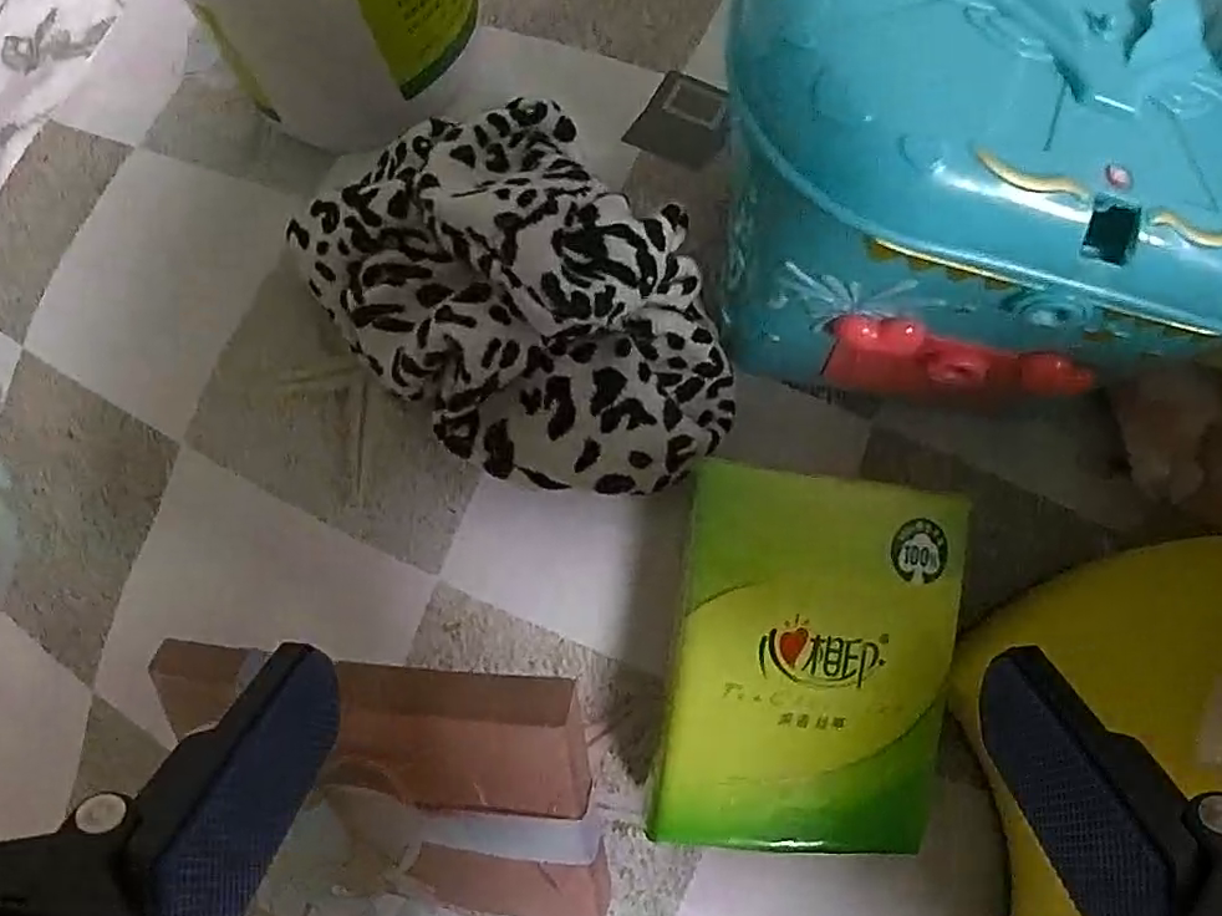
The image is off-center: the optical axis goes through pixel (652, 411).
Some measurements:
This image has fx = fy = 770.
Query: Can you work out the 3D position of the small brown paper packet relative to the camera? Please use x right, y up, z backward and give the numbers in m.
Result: (-0.035, -0.065, -0.133)
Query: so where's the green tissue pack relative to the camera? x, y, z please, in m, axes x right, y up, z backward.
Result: (0.025, -0.036, -0.115)
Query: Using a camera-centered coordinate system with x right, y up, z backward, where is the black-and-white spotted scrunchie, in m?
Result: (-0.020, 0.020, -0.112)
